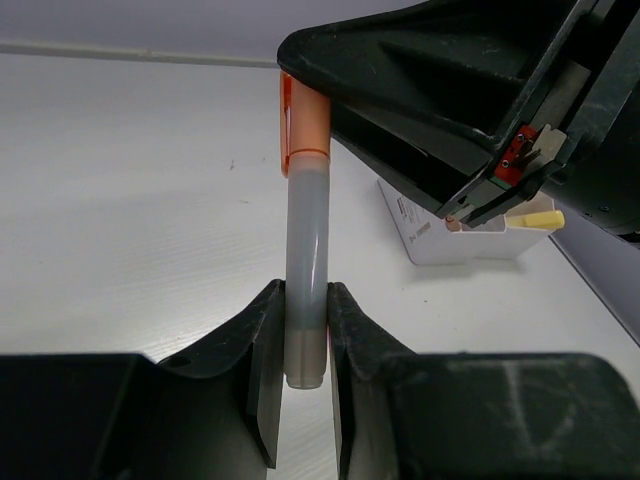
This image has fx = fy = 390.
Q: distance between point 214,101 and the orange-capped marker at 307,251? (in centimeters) 43.9 centimetres.
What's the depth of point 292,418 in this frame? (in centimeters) 31.1 centimetres.
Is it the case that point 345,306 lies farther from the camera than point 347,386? Yes.
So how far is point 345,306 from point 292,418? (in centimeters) 23.4 centimetres.
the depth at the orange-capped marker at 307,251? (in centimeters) 13.1 centimetres.
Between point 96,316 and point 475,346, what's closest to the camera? Point 96,316.
